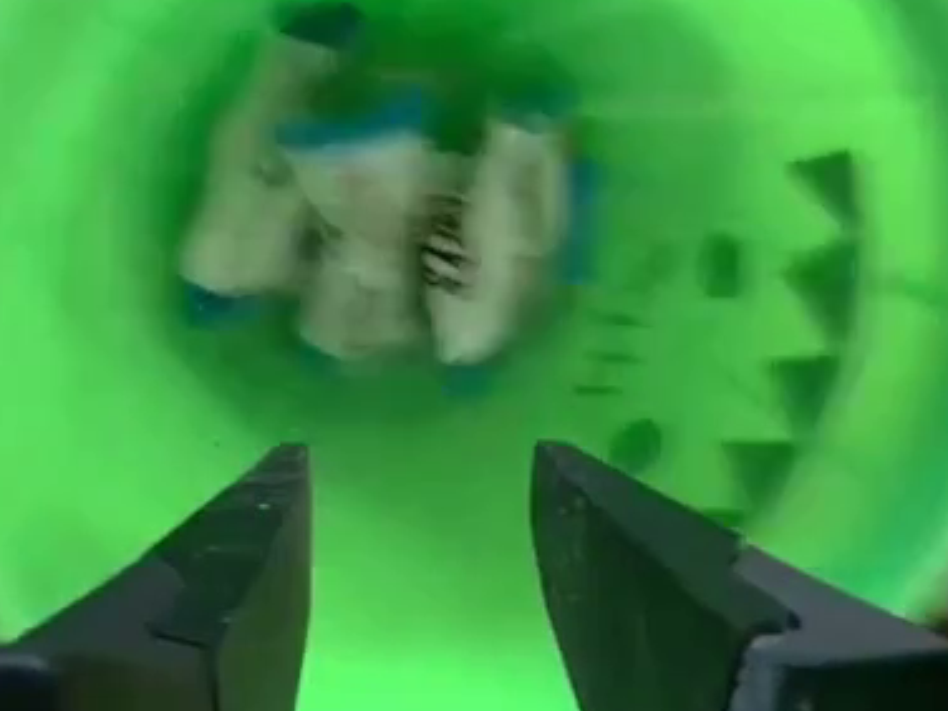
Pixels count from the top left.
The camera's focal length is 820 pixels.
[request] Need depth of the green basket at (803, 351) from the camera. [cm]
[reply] ~16.3 cm.
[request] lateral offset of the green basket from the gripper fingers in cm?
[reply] Right by 7.8 cm.
